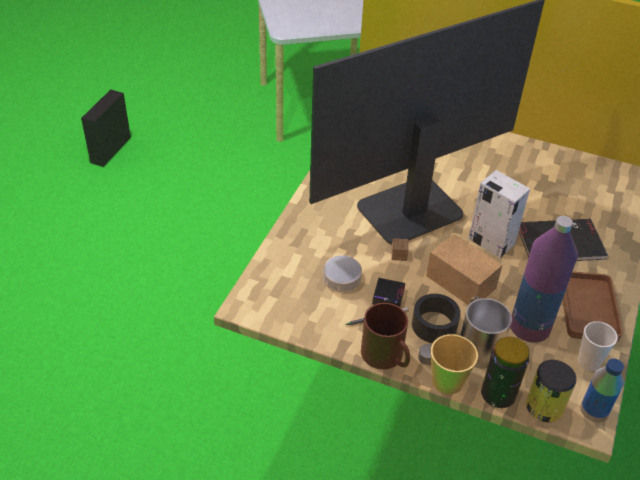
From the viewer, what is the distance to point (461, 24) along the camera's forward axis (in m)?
1.714

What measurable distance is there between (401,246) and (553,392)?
0.505m

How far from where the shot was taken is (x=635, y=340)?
2.614 meters

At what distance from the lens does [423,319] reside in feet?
5.715

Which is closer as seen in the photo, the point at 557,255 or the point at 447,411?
the point at 557,255

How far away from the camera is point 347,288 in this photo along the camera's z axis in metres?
1.841

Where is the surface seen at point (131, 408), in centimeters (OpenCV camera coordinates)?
(-53.4, 47.7, 238.3)

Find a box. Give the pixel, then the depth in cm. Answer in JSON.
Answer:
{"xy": [498, 213], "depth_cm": 186.7}

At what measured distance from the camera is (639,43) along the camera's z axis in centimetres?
197.5

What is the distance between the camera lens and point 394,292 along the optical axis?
71.90 inches

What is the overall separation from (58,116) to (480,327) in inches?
85.84

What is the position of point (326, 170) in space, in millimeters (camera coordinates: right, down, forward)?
(14, -148, 1788)

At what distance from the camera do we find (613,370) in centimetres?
154.1

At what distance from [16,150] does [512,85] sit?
6.596 ft

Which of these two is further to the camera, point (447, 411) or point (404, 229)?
point (447, 411)

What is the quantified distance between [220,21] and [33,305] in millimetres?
1774

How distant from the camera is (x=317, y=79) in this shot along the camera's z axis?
5.273 feet
